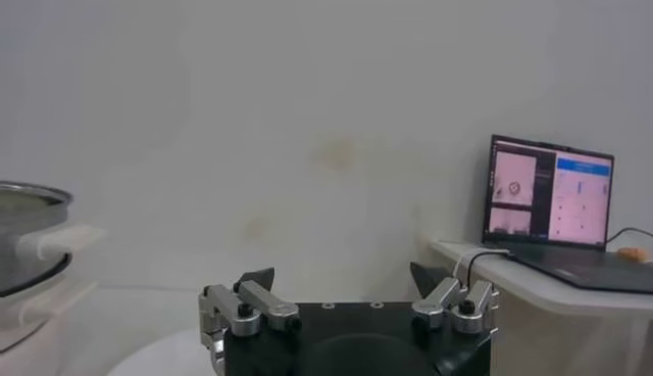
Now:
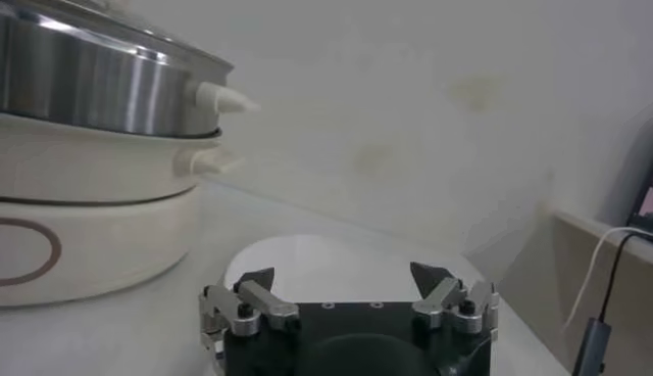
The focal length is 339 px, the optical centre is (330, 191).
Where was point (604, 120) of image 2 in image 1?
[445, 158]
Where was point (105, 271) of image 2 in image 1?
out of view
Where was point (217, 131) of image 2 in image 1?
[64, 260]
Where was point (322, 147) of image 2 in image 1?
[208, 229]
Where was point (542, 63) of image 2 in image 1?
[385, 122]
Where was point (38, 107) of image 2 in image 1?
out of view
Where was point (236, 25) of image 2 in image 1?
[97, 130]
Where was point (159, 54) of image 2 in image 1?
out of view
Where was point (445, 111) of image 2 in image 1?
[314, 175]
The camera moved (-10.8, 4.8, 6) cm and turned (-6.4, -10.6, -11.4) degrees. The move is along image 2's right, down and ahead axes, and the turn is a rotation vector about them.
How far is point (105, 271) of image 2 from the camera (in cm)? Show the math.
Match in image 1: out of view, so can't triangulate
Estimated depth ≈ 28.1 cm
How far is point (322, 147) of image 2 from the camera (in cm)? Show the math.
Match in image 1: (208, 229)
Lens distortion: small
Corrected for the turn = (208, 229) rotated by (6.4, 10.6, 11.4) degrees = (274, 173)
Parallax in x = 274 - 322 = -48 px
Pixels from centre = 274 - 330 = -56 px
Depth = (focal length · move right - pixels from centre · move ahead) / parallax = (339 · (-10.8) - (-56) · 6) / (-48) = (-3661.2 - (-336)) / (-48) = -3325.2 / (-48) = 69.3 cm
